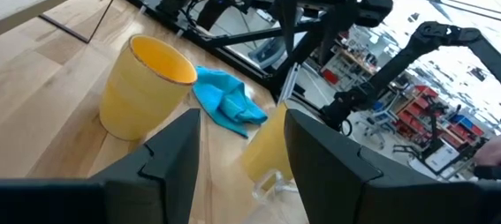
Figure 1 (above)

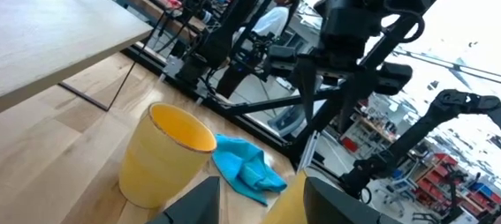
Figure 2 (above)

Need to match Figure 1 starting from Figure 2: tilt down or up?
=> Down
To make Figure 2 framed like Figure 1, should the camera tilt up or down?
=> Down
